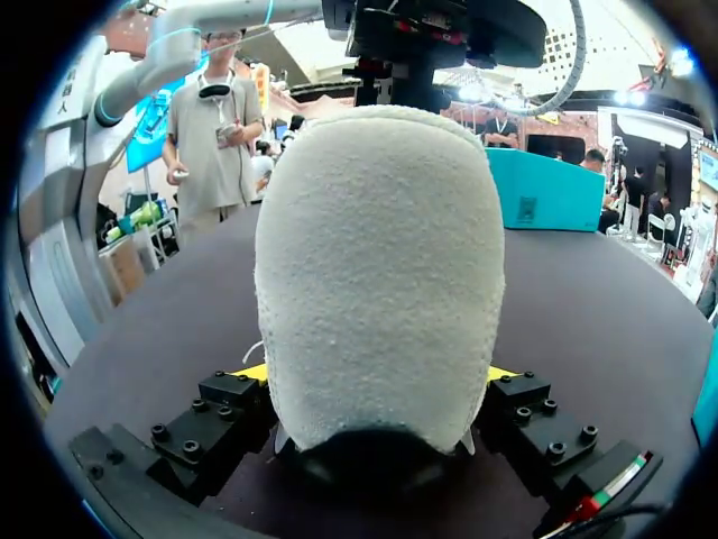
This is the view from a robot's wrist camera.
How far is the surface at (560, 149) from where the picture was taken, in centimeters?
Close to 349.2 centimeters.
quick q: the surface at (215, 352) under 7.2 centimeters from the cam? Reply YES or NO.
NO
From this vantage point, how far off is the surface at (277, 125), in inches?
Maybe 162.8 inches.
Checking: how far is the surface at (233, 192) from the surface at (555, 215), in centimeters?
Roughly 109.1 centimeters in a straight line.
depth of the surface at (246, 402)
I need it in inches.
2.4 inches or so.
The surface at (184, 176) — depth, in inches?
It's 25.9 inches away.
